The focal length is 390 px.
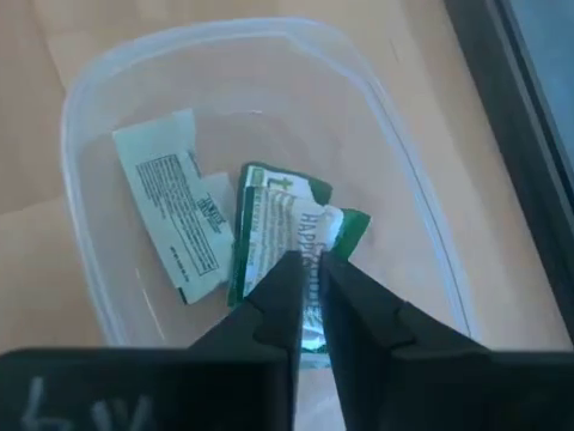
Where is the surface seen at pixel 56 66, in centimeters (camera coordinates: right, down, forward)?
(-7.5, -4.8, 12.4)

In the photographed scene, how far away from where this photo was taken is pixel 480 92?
0.199 m

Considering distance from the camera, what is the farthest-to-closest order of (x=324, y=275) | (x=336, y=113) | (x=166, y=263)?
(x=336, y=113) → (x=166, y=263) → (x=324, y=275)

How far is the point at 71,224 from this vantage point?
11.8cm

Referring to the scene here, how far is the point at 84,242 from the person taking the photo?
0.390 feet

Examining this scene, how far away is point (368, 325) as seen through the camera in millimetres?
70

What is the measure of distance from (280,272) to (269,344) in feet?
0.101

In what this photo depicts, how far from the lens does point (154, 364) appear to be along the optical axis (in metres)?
0.034

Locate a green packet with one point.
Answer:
(278, 240)

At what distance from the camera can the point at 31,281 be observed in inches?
4.41

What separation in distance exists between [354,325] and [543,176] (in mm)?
168

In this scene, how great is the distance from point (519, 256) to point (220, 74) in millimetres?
167

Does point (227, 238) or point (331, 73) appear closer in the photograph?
point (227, 238)

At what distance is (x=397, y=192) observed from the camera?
17.1 centimetres

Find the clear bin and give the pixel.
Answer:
(236, 134)

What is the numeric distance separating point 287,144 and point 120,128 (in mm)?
61

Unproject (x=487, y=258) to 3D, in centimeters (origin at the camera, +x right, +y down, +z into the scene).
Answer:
(9.5, 2.0, 18.7)

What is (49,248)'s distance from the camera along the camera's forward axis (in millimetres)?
115

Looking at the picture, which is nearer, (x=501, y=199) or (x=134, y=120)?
(x=134, y=120)
